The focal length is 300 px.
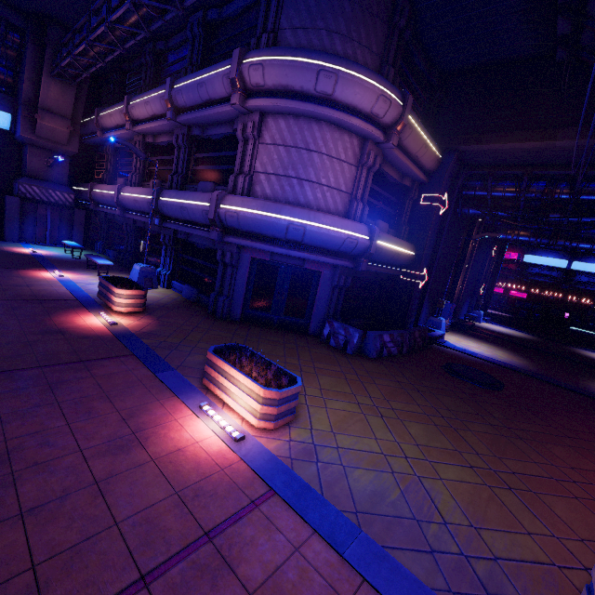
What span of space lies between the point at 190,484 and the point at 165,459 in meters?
0.61

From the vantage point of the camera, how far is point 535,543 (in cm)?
423

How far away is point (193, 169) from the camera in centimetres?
1412

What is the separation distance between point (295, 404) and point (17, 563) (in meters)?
3.94

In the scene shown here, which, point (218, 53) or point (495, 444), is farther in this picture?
point (218, 53)

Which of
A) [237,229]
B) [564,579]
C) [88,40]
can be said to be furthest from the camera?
[88,40]

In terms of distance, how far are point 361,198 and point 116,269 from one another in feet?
46.4

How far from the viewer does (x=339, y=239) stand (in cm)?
1035

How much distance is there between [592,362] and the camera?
63.8 ft

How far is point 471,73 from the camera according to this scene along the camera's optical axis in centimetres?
1346

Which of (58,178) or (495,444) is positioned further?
(58,178)

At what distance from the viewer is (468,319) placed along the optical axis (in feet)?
90.6

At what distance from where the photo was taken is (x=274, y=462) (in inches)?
185

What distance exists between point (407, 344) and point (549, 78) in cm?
1183

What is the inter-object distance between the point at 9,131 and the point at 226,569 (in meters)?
28.6

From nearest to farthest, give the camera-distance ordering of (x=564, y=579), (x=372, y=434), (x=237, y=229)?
(x=564, y=579) < (x=372, y=434) < (x=237, y=229)

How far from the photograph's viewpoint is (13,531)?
3.04m

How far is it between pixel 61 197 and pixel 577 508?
27959 mm

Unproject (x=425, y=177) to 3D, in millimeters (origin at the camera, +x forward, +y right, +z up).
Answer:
(14273, 6133, 5776)

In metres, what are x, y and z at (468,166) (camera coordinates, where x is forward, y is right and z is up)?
(15.46, 8.87, 6.79)

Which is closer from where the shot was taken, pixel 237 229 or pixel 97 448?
pixel 97 448

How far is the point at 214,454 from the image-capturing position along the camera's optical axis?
4645mm

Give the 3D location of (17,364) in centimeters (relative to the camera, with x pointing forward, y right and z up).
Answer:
(589, -555, -133)
